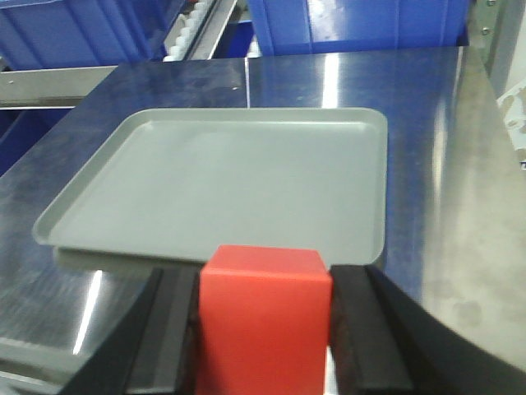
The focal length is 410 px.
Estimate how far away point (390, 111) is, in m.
0.488
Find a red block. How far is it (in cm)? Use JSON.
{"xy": [265, 296], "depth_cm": 9.8}
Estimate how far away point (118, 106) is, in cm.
61.6
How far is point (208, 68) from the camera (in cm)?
66.0
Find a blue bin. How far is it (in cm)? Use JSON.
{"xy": [291, 26], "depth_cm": 62.1}
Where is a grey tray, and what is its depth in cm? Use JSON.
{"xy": [183, 183], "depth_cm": 45.3}
